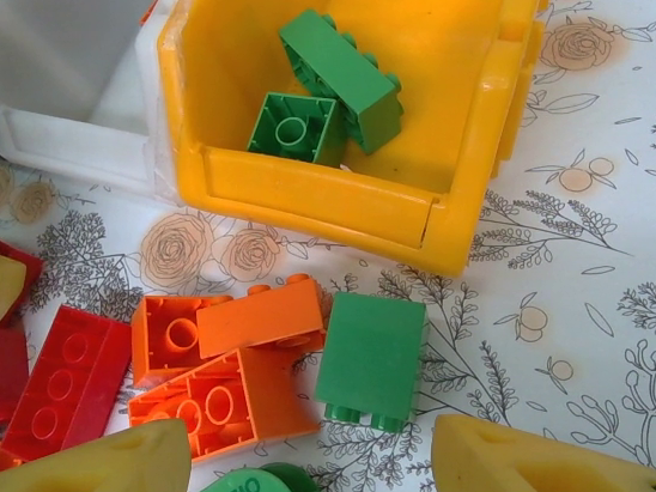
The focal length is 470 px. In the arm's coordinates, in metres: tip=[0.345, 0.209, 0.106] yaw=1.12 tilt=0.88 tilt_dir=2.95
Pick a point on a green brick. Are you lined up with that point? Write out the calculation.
Green brick: at (371, 357)
Where the gripper would land if lowered vertically: (380, 447)
Offset right in the picture ≈ 0.004 m
Offset up in the picture ≈ 0.026 m
Picture right, in the arm's axes = (cos(yaw), sin(yaw)) = (cos(1.12), sin(1.12)) = (0.436, 0.900)
Picture up, in the arm's axes = (-sin(yaw), cos(yaw)) = (-0.900, 0.436)
Move = offset right * picture right + offset up * picture up = 0.004 * (0.436, 0.900) + 0.026 * (-0.900, 0.436) = (-0.022, 0.015) m
New position = tip + move = (0.345, 0.209) + (-0.022, 0.015) = (0.323, 0.224) m
Length of the move = sqrt((-0.022)^2 + 0.015^2) = 0.027 m
Lined up (within 0.02 m)? 0.027 >= 0.02, so no
